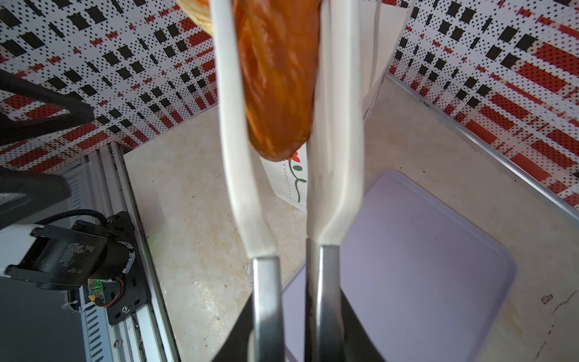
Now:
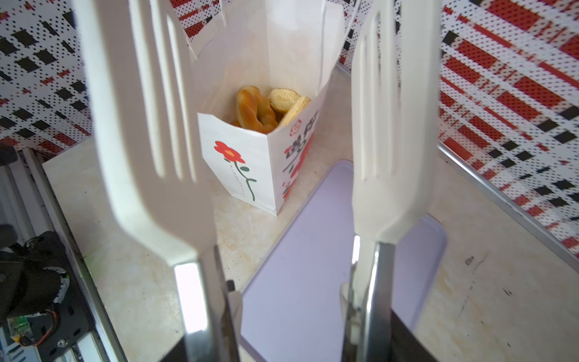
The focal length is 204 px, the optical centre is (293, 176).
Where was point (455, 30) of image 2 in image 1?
[534, 33]
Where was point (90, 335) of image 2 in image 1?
[146, 307]
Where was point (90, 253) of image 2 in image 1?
[152, 234]
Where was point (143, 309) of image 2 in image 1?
[191, 292]
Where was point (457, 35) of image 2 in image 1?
[536, 39]
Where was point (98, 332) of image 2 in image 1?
[153, 305]
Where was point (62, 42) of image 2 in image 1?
[150, 55]
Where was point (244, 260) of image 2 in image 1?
[284, 260]
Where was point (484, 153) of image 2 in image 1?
[568, 174]
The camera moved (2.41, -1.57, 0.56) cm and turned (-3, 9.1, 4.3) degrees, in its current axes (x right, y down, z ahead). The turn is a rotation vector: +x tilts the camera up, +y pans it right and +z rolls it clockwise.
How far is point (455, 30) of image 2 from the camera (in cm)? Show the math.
Same point in image 1: (534, 33)
Lens distortion: small, but non-square pixels can throw off triangulation
Depth ≈ 37.9 cm
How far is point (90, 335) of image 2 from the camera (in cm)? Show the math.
Same point in image 1: (146, 307)
Lens distortion: small, but non-square pixels can throw off triangulation
Depth ≈ 33.2 cm
